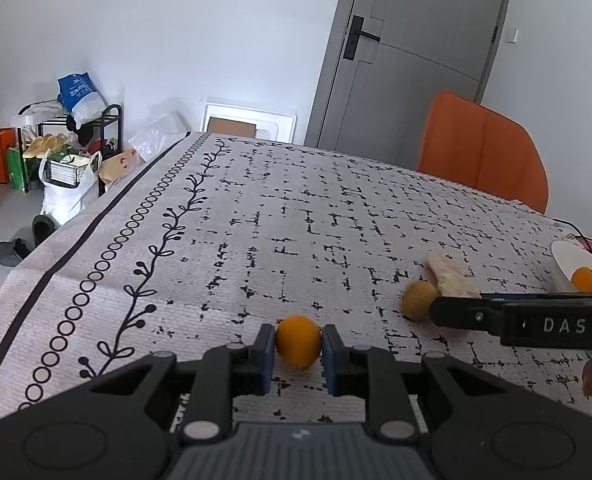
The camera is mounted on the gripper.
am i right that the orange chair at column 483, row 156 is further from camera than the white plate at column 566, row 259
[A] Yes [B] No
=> [A] Yes
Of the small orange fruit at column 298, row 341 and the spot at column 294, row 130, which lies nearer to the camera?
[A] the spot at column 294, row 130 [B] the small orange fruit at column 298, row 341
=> [B] the small orange fruit at column 298, row 341
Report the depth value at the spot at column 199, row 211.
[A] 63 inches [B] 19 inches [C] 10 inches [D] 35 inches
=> [C] 10 inches
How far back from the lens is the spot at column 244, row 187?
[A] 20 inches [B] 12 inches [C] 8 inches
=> [B] 12 inches
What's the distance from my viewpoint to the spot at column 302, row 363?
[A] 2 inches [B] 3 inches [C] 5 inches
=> [C] 5 inches
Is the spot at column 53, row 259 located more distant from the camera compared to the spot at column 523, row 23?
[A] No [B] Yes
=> [A] No
